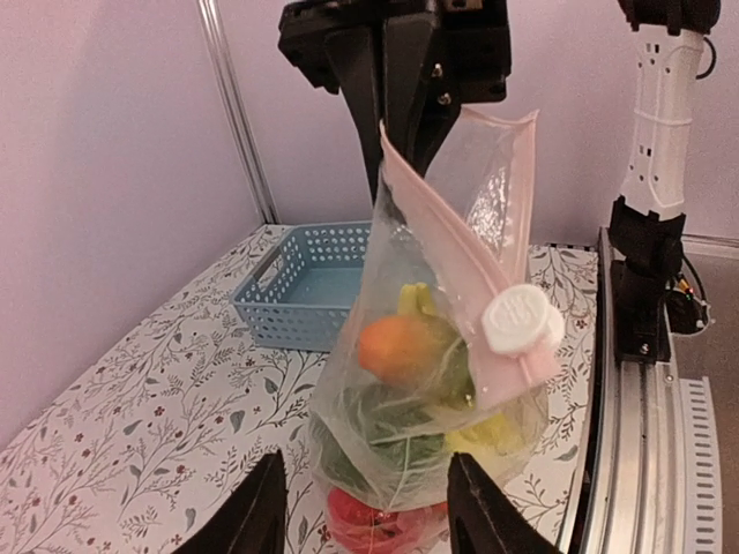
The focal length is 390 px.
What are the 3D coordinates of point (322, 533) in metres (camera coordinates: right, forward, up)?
(-0.038, 0.290, -0.228)

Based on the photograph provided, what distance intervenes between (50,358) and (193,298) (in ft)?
0.95

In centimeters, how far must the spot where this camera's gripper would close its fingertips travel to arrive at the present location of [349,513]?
18.5

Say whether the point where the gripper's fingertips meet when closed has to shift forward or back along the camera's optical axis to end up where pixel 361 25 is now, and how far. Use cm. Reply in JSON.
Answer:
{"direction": "forward", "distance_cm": 4.4}

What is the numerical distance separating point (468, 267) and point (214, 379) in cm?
47.9

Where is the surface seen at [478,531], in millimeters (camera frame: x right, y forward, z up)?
(24, 68, -54)

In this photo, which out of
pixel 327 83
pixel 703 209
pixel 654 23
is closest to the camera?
pixel 327 83

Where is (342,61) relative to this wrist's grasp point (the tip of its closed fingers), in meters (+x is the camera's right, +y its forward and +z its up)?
(-0.010, 0.046, 0.134)

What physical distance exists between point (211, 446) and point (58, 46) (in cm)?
66.1

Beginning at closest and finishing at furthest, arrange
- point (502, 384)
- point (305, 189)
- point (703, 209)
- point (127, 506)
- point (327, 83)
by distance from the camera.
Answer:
point (502, 384) → point (327, 83) → point (127, 506) → point (703, 209) → point (305, 189)

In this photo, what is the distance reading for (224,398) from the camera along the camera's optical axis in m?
0.45

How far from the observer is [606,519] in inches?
9.48

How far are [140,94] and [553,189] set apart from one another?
0.77m

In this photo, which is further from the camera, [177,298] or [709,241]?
[177,298]

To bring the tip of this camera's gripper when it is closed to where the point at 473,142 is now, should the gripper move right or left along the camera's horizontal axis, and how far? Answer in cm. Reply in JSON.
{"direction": "right", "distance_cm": 6.3}

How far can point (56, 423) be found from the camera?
1.461ft

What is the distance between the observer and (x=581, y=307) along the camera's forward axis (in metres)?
0.46

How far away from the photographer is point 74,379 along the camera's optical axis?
1.763 feet

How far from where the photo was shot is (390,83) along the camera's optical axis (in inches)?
5.30

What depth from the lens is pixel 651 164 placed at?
0.31 m

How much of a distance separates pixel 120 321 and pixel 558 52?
2.843ft

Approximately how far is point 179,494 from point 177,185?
0.58 metres

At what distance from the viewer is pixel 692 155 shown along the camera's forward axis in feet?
1.52

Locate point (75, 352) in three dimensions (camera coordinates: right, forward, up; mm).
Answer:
(-498, 541, -138)

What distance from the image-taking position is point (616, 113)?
1.639 ft

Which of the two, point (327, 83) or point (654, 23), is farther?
point (654, 23)

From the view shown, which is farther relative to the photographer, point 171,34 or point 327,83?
point 171,34
